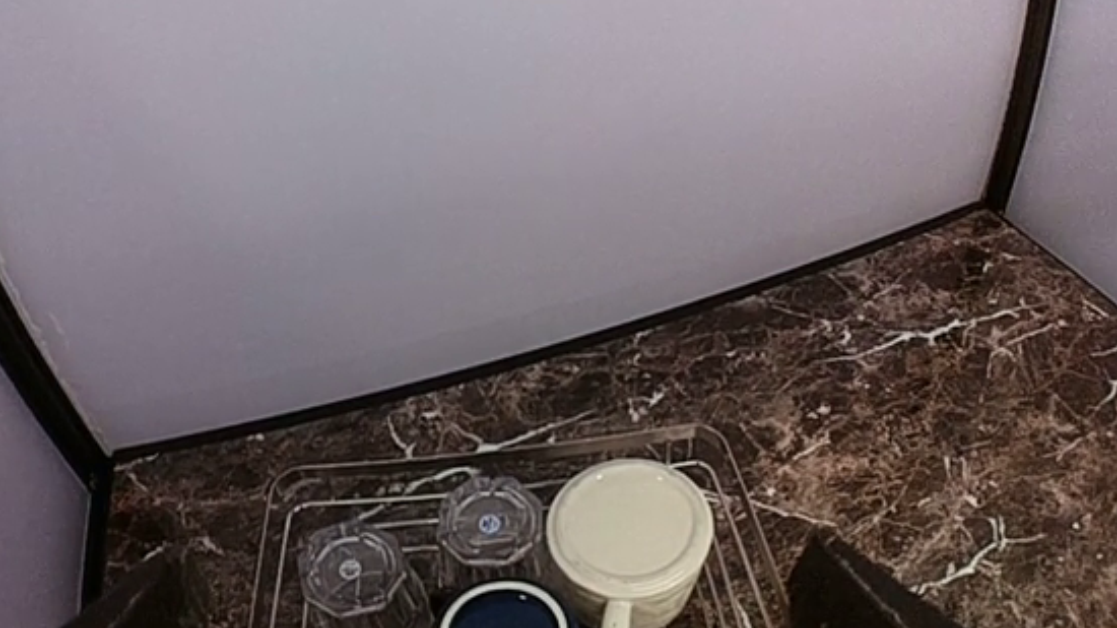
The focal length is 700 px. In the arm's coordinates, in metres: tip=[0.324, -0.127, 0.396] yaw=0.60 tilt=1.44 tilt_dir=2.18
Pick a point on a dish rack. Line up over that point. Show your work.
Dish rack: pixel (734, 620)
Where the gripper would land: below the image
Offset right in the image ≈ 0.142 m
Offset up in the image ≈ 0.158 m
Image right, in the arm's axes = (cos(yaw), sin(yaw)) = (cos(0.60), sin(0.60)) = (0.825, 0.565)
Image up, in the arm's axes = (-sin(yaw), cos(yaw)) = (-0.565, 0.825)
Move = offset right × image right + offset up × image up = 0.142 × (0.825, 0.565) + 0.158 × (-0.565, 0.825) = (0.028, 0.211) m
New position = tip + move = (0.324, -0.127) + (0.028, 0.211) = (0.352, 0.084) m
Length of the move = √(0.028² + 0.211²) = 0.213 m
Lined up already (within 0.02 m)? 0.213 ≥ 0.02, so no
